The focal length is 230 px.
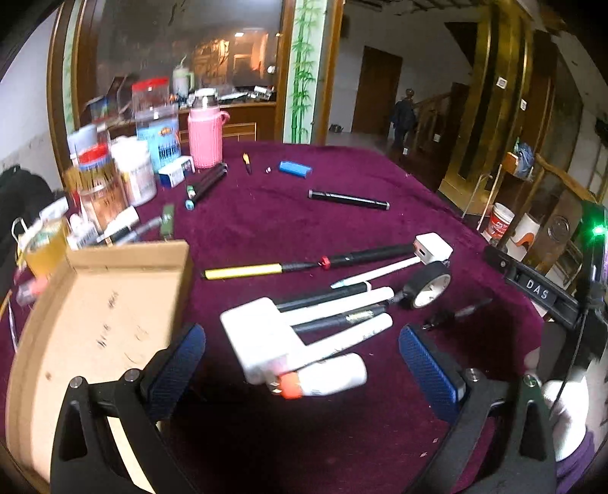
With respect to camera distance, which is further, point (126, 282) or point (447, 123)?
point (447, 123)

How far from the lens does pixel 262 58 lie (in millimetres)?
924

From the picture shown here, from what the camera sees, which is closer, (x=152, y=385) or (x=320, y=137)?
(x=152, y=385)

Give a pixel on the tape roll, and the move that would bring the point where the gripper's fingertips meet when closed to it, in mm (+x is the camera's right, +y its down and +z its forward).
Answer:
(428, 285), offset (123, -5, 74)

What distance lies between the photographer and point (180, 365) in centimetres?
8.1

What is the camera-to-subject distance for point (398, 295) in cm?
24.1

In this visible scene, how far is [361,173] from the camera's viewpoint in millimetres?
528

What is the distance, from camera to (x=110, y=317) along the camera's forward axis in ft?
0.57

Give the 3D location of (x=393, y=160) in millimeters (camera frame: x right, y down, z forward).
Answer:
(1270, -1324, 2896)

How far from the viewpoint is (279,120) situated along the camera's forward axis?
3.564 feet

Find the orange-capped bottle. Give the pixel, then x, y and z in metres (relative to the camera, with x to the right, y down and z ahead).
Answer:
(329, 374), at (0.020, 0.090, 0.159)

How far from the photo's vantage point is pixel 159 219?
305 mm

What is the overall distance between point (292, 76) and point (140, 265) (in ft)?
4.26

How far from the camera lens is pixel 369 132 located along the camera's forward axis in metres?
4.33

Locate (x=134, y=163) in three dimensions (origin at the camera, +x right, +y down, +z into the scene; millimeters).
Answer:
(-285, -155, 298)

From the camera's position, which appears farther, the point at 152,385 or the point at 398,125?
the point at 398,125

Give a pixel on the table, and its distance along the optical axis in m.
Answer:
[342, 182], 0.469 m

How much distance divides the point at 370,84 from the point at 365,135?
1156mm

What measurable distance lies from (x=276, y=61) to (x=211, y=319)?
127.6cm

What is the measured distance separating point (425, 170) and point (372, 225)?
2.72 metres
